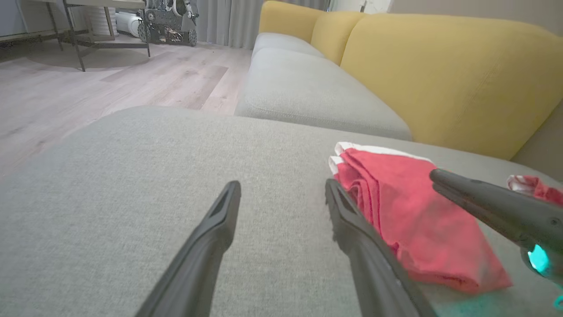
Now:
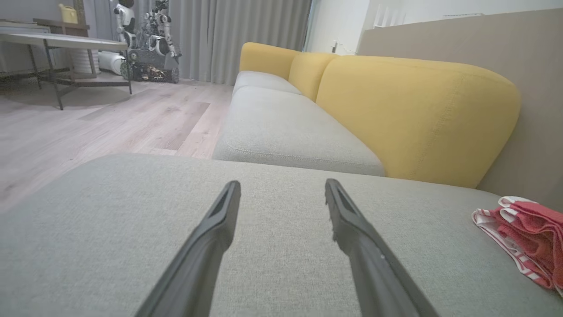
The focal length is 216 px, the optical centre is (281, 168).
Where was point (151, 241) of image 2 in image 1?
[182, 183]
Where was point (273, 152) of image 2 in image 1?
[296, 113]
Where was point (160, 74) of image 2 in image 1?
[177, 36]
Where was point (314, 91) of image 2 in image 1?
[339, 54]
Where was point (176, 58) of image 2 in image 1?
[193, 19]
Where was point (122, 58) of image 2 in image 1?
[139, 19]
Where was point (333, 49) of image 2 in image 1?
[362, 8]
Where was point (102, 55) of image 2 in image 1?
[119, 16]
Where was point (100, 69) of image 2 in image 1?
[118, 31]
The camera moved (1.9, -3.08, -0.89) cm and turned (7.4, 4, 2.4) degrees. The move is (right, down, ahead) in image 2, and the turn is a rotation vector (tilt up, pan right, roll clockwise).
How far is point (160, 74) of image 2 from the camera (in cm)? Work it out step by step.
Match in image 1: (177, 36)
Lens distortion: small
Without the rotation = (177, 36) rotated by (-7.4, -4, -2.4) degrees = (161, 72)
Shift in y = 72 − 74 = -2 px, too small to triangulate
Depth by eye ≈ 278.3 cm
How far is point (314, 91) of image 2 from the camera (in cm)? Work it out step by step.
Match in image 1: (339, 54)
Lens distortion: small
Without the rotation = (339, 54) rotated by (-7.4, -4, -2.4) degrees = (316, 87)
Shift in y = 87 − 91 = -4 px, too small to triangulate
Depth by eye ≈ 166.6 cm
